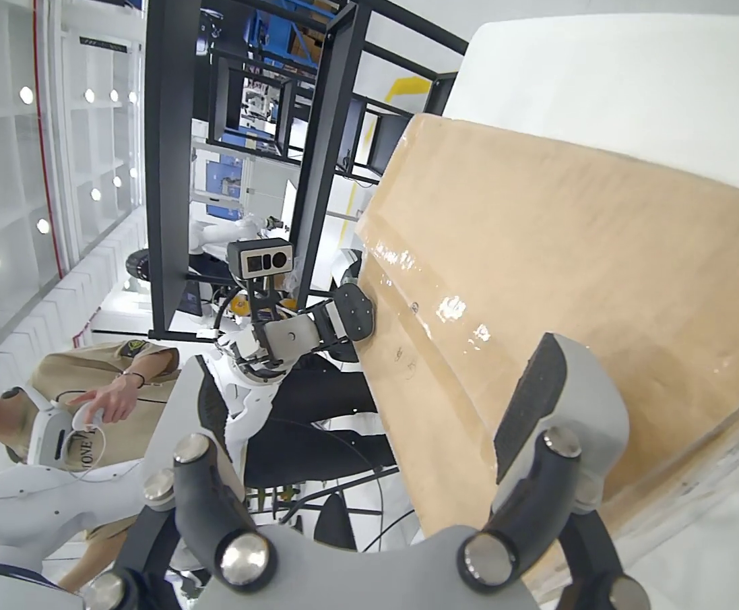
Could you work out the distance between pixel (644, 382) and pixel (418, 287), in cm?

14.9 cm

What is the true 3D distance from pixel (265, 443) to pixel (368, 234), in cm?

73.6 cm

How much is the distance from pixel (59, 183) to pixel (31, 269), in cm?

108.2 cm

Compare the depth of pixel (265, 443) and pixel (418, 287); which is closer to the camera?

pixel (418, 287)

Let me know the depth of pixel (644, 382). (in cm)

9.9 cm

